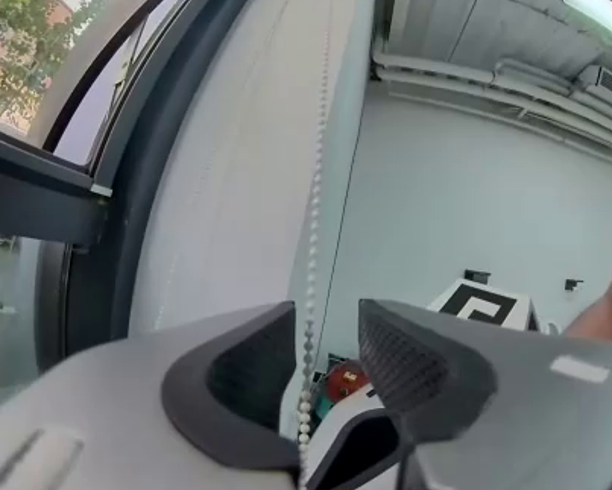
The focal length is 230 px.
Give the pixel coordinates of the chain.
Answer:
(312,263)

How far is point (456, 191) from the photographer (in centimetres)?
157.1

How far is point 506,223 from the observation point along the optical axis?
4.934ft

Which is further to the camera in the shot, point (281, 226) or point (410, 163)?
point (410, 163)

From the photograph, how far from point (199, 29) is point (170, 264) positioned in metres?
0.382

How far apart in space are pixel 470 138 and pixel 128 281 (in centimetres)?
231.3

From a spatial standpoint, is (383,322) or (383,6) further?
(383,6)

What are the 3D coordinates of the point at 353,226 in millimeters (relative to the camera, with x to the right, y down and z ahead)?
(345, -129, 1668)

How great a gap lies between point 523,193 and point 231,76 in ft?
7.710

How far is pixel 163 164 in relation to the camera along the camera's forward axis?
0.299 m

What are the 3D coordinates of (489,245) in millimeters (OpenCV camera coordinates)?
(1450, 67, 1525)

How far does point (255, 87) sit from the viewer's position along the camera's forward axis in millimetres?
278

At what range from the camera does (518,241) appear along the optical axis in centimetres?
148.4

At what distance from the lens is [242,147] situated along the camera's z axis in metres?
0.279

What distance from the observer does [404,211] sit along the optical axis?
5.311 feet

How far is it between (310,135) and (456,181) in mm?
1819

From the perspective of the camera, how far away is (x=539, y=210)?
4.752 feet

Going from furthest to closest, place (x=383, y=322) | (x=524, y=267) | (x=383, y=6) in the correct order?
(x=524, y=267)
(x=383, y=6)
(x=383, y=322)
